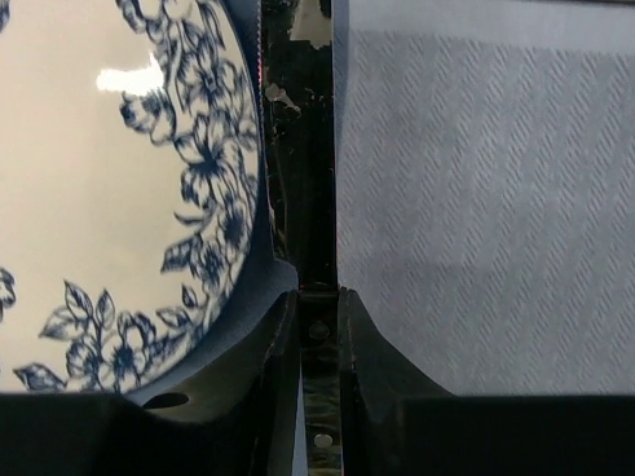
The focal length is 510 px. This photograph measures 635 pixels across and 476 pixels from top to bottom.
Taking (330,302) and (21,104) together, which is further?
(21,104)

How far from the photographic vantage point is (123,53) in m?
0.192

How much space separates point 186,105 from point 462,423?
0.178m

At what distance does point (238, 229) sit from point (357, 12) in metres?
0.084

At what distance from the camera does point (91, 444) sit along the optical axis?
33mm

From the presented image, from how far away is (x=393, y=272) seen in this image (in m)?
0.187

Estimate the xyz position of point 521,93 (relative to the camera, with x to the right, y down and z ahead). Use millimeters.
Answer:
(67, -47, 163)

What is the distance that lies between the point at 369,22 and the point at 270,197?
0.081 meters

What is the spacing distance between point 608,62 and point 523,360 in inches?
4.13

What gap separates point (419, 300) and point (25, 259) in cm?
16.9

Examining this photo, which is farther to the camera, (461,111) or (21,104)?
(21,104)

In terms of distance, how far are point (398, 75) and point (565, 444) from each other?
154 mm

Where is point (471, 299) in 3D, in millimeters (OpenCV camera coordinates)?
(56, 22, 182)

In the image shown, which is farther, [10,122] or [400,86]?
[10,122]

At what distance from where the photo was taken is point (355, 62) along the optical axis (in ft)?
0.563

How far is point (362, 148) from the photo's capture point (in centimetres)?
17.8

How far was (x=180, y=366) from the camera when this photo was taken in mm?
218

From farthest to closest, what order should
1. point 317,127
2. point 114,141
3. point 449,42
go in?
point 114,141
point 449,42
point 317,127

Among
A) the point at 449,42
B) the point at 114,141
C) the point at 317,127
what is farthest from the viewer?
the point at 114,141

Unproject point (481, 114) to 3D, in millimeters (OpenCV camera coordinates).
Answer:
(54, -41, 166)

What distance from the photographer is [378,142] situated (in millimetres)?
177

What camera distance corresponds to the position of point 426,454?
0.031 meters

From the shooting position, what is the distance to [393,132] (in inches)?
6.88
